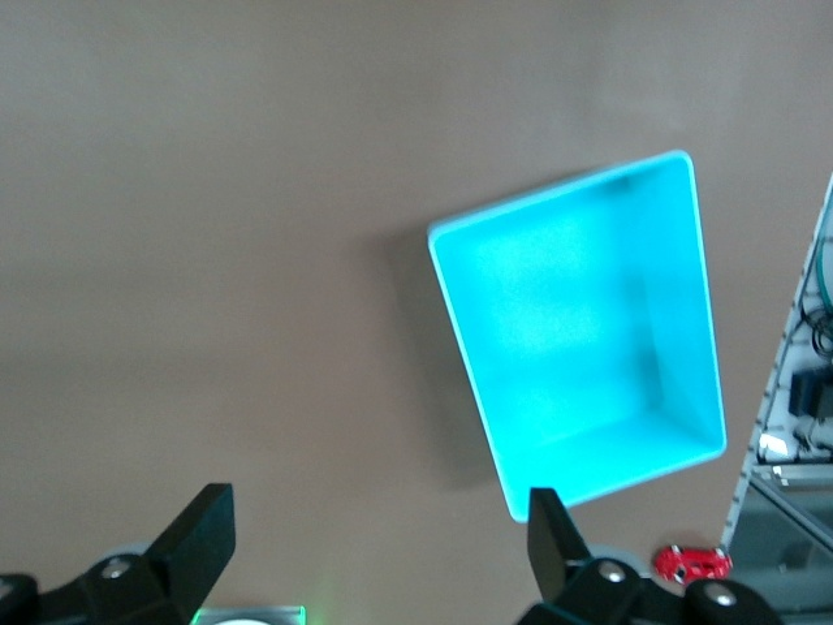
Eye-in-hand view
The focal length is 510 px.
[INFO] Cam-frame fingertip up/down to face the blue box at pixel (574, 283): Up
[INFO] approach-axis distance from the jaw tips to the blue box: 40.6 cm
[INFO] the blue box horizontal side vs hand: Right
